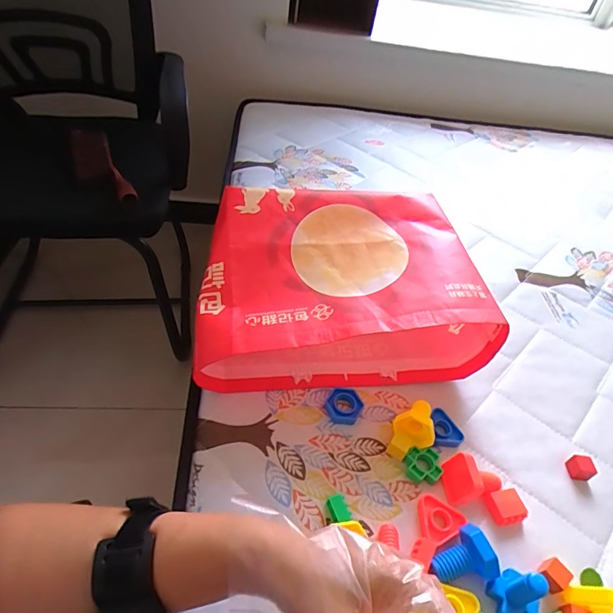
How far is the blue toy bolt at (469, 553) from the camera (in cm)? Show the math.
Edges: (429, 568), (500, 568)
Real size ≈ 6.5 cm
Apparent size = 500 - 429 = 71 px
Focal length ≈ 420 px
Depth = focal length × real size / apparent size = 420 × 6.5 / 71 = 38.5 cm
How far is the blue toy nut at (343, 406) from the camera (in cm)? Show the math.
Edges: (323, 406), (363, 406)
Real size ≈ 4.8 cm
Apparent size = 363 - 323 = 40 px
Depth = focal length × real size / apparent size = 420 × 4.8 / 40 = 50.4 cm
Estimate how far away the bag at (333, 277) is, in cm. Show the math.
Edges: (195, 325), (509, 325)
Real size ≈ 41.3 cm
Apparent size = 509 - 195 = 314 px
Depth = focal length × real size / apparent size = 420 × 41.3 / 314 = 55.2 cm
